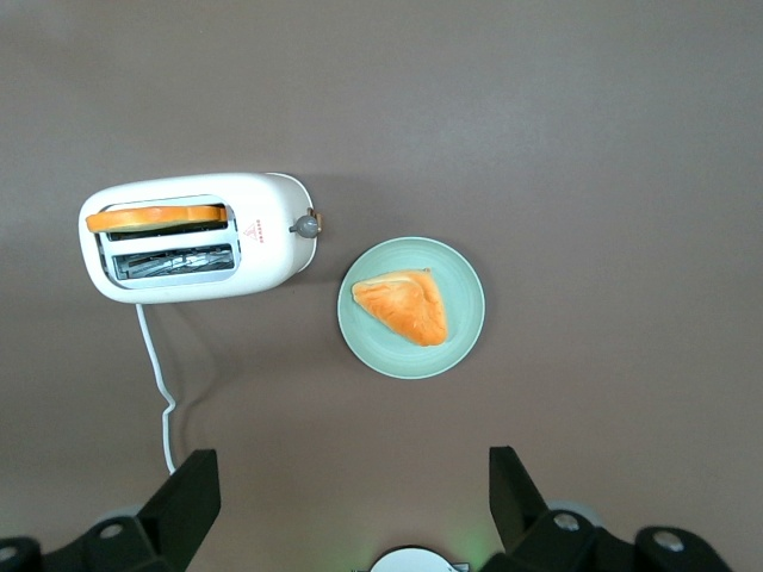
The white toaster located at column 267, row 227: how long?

The estimate for the length of the white toaster located at column 267, row 227 is 249 millimetres.

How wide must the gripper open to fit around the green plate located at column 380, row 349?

To fit around the green plate located at column 380, row 349, the fingers should spread 200 millimetres.

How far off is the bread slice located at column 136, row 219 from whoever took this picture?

In this image, the depth of the bread slice located at column 136, row 219 is roughly 414 millimetres.

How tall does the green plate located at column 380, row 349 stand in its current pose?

In this pose, the height of the green plate located at column 380, row 349 is 19 millimetres.

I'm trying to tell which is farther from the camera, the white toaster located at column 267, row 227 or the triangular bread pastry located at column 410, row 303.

Of the white toaster located at column 267, row 227 and the triangular bread pastry located at column 410, row 303, the more distant from the viewpoint is the triangular bread pastry.

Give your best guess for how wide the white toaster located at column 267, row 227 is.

For the white toaster located at column 267, row 227, the width is 128 millimetres.

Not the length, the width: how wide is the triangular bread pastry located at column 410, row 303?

Width-wise, the triangular bread pastry located at column 410, row 303 comes in at 103 millimetres.

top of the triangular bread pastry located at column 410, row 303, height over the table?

Measured up from the table, the highest point of the triangular bread pastry located at column 410, row 303 is at 48 millimetres.

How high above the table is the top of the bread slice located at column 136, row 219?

The top of the bread slice located at column 136, row 219 is 217 millimetres above the table.

